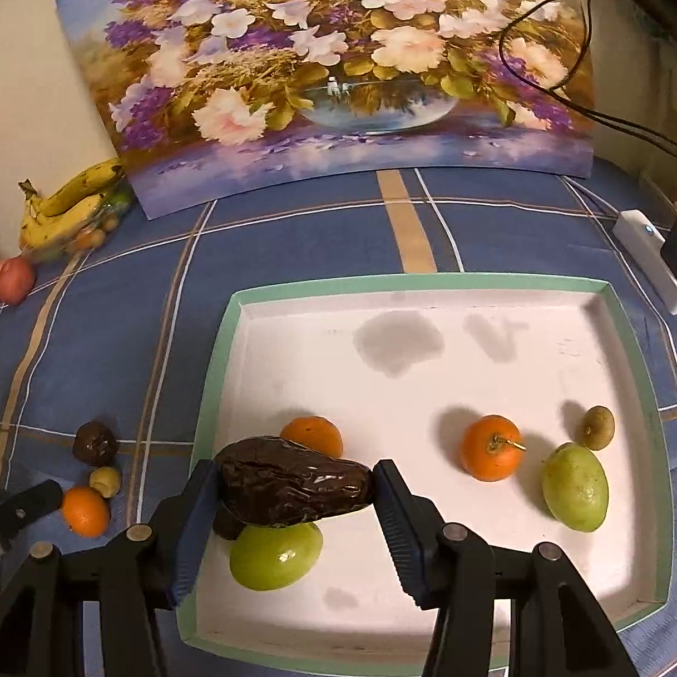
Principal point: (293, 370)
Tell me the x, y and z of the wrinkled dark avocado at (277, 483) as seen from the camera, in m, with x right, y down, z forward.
(-0.005, 0.033, 0.107)
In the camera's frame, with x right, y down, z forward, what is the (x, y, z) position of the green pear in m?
(0.140, 0.050, 0.121)
